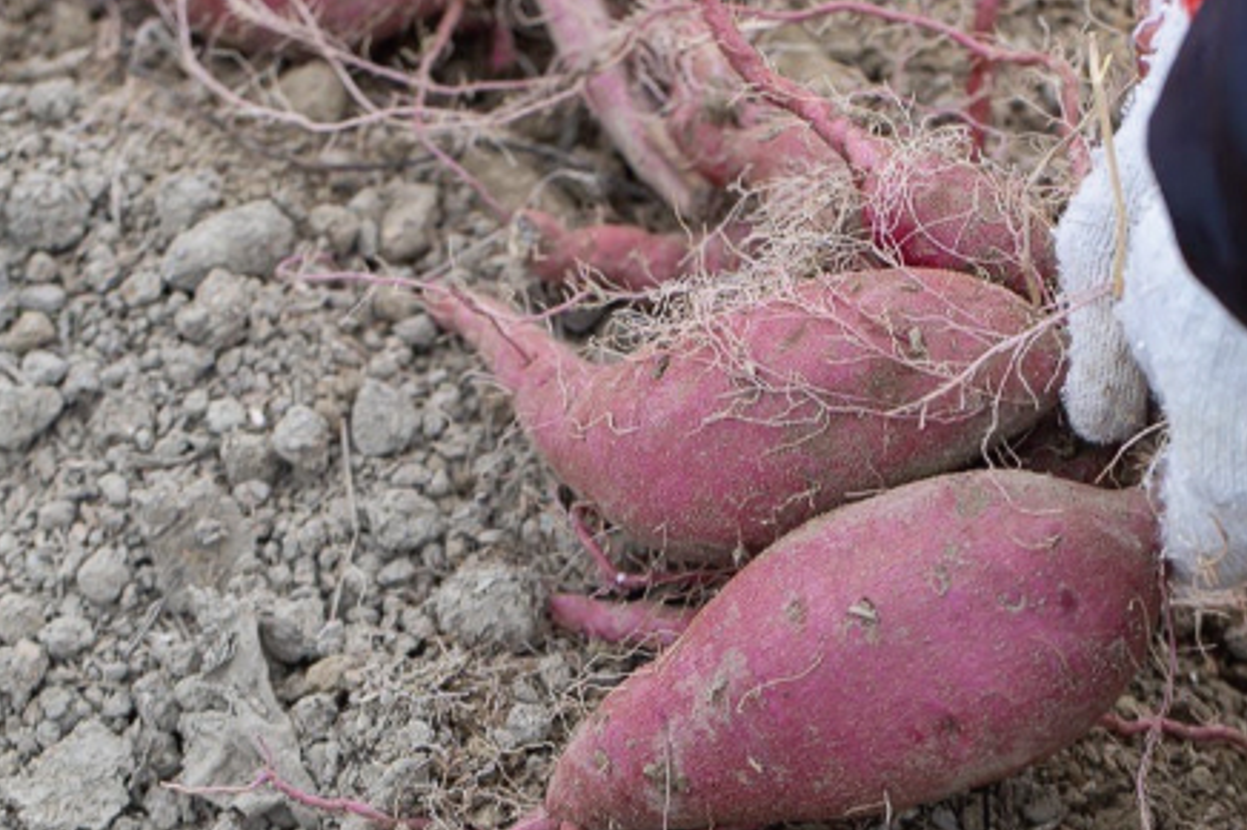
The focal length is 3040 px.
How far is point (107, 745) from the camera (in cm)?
72.6
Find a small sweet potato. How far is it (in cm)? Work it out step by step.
Location: (773, 402)
Opposite edges: (521, 425), (1059, 367)
Apparent size = sqrt((1059 - 521)^2 + (425 - 367)^2) = 541 px
Physical size ≈ 12.5 cm
Distance = focal length * physical size / apparent size = 3040 * 12.5 / 541 = 70.2 cm
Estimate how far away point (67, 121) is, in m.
0.85
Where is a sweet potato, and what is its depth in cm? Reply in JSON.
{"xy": [856, 642], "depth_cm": 66.7}
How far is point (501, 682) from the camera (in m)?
0.74
